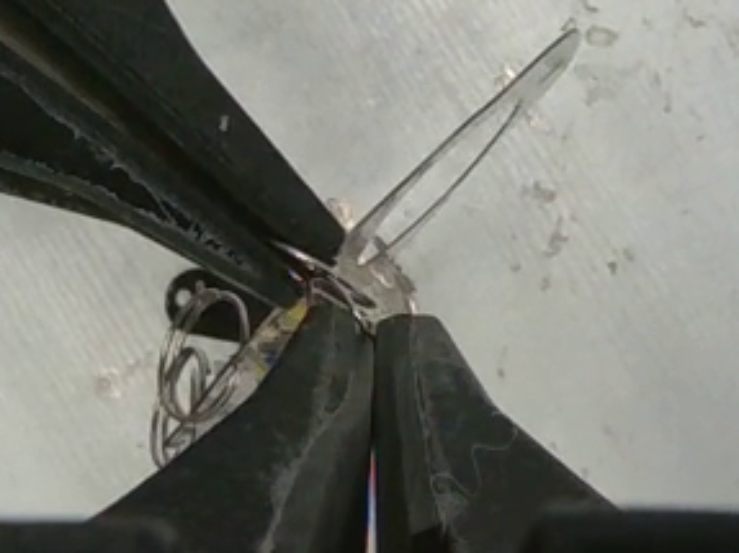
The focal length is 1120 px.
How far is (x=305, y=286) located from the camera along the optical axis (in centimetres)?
16.3

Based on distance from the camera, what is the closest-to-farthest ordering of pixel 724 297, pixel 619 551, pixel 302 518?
pixel 619 551, pixel 302 518, pixel 724 297

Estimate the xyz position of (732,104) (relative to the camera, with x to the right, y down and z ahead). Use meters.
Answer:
(0.121, -0.057, 0.365)

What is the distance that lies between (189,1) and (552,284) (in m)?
0.154

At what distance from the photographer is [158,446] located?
376 millimetres

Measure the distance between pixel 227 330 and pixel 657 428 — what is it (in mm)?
144

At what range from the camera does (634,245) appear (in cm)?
36.7

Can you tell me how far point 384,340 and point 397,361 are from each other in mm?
10

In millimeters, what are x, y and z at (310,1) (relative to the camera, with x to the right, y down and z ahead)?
(-20, -93, 371)

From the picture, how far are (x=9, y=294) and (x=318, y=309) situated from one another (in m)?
0.260

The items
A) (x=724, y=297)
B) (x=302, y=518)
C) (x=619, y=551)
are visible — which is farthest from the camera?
(x=724, y=297)

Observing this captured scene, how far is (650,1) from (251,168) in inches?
10.06

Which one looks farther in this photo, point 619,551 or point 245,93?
point 245,93

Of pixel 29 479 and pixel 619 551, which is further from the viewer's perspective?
pixel 29 479

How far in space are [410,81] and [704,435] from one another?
0.151m

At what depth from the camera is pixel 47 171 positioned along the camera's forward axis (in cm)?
13.3

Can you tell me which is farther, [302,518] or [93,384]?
[93,384]

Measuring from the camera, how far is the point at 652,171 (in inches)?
14.42

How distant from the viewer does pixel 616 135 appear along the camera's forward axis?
1.203 feet

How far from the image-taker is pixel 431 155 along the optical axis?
14.55 inches

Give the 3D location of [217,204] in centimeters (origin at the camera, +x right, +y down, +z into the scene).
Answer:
(-2.0, -1.0, 15.0)

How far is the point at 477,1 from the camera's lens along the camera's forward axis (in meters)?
0.368

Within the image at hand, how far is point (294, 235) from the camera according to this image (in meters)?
0.158
